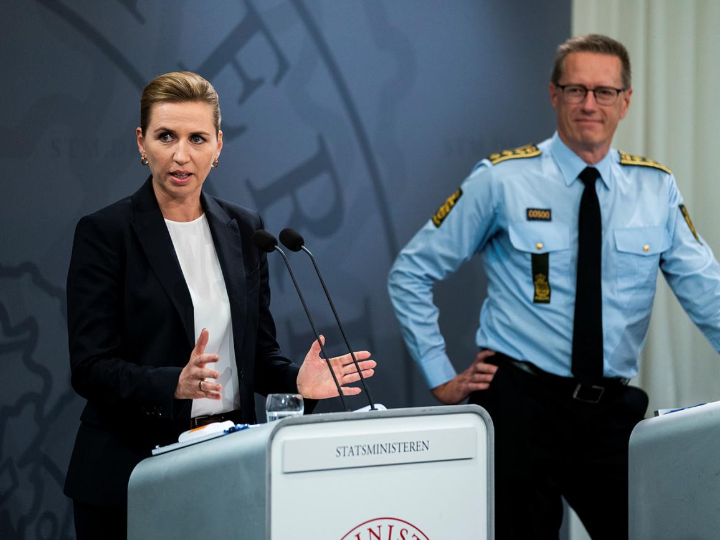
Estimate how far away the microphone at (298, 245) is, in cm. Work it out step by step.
Opposite edges: (280, 231), (374, 405)
Physical size across the view ~ 38.7 cm
Size in the image = sqrt((374 - 280)**2 + (405 - 231)**2) = 198 px
Focal length ~ 4600 px
Depth = focal length * physical size / size in the image = 4600 * 38.7 / 198 = 899.1 cm
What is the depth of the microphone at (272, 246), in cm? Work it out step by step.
Opposite edges: (254, 232), (346, 404)
Physical size across the view ~ 38.4 cm
Size in the image = sqrt((346 - 254)**2 + (404 - 232)**2) = 195 px
Depth = focal length * physical size / size in the image = 4600 * 38.4 / 195 = 905.8 cm
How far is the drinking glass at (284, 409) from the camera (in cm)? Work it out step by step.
Opposite edges: (265, 407), (304, 407)
Physical size across the view ~ 7.6 cm
Size in the image = 304 - 265 = 39 px
Depth = focal length * physical size / size in the image = 4600 * 7.6 / 39 = 896.4 cm
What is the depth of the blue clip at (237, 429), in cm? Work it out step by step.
Opposite edges: (224, 431), (250, 425)
Physical size across the view ~ 5.1 cm
Size in the image = sqrt((250 - 224)**2 + (431 - 425)**2) = 27 px
Depth = focal length * physical size / size in the image = 4600 * 5.1 / 27 = 868.9 cm
